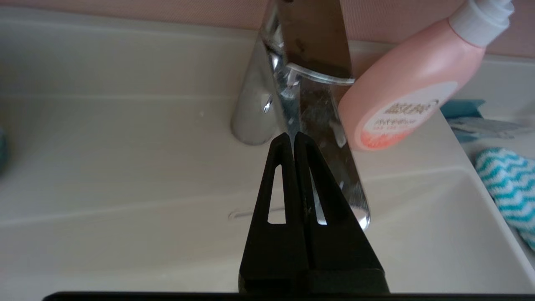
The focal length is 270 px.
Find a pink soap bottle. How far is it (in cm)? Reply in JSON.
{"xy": [415, 77], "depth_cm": 21.9}
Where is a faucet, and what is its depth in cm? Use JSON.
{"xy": [298, 44], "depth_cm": 14.0}
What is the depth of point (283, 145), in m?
0.12
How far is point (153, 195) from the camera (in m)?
0.25
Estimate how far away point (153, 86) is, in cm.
27.1
